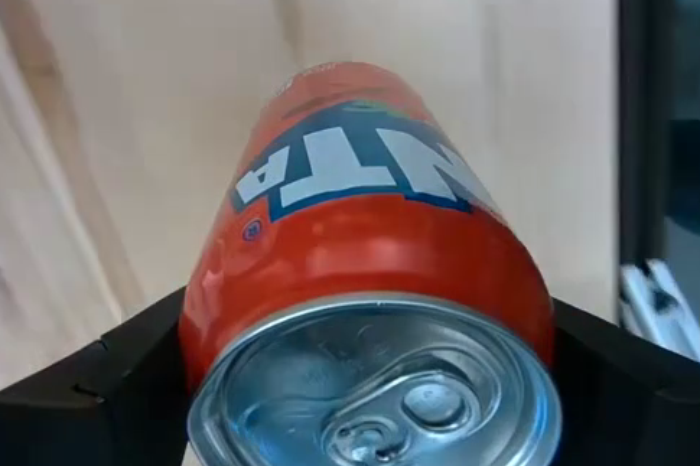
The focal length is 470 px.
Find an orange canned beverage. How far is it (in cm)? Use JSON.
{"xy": [371, 233], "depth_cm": 6.8}
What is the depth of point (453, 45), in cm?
18.3
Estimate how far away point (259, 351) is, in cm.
7.1
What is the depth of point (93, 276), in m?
0.213
